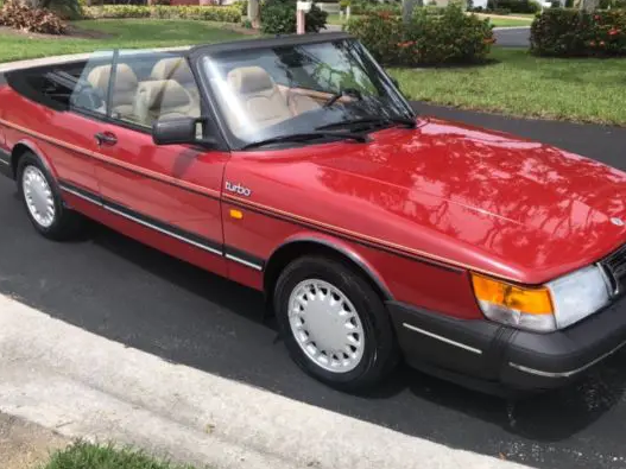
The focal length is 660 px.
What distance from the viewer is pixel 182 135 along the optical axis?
3539mm

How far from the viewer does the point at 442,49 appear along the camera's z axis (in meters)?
14.6

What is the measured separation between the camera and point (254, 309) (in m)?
4.24

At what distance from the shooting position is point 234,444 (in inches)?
114

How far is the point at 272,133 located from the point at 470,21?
41.6 ft

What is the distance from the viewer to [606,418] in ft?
10.2

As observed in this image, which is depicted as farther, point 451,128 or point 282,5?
point 282,5

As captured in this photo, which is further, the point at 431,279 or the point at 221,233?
the point at 221,233

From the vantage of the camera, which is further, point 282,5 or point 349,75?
point 282,5

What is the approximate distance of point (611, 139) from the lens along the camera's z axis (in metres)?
8.38

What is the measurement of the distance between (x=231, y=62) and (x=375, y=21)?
12363 mm

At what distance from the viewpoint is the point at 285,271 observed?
11.1 ft

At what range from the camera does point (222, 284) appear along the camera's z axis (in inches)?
179

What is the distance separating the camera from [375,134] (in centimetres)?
394

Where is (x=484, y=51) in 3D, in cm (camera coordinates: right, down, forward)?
(392, -419, 1517)

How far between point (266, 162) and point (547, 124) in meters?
7.04

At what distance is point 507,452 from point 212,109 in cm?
234

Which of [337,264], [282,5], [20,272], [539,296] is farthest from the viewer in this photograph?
[282,5]

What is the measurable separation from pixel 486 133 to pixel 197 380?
2365mm

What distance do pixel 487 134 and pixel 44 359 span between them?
2944 millimetres

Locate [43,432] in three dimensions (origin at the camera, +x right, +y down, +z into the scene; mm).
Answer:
(-1170, 861, 2880)

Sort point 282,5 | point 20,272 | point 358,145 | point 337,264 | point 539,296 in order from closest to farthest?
point 539,296, point 337,264, point 358,145, point 20,272, point 282,5

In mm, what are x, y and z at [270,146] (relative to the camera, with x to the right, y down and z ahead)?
(-234, -482, 3643)
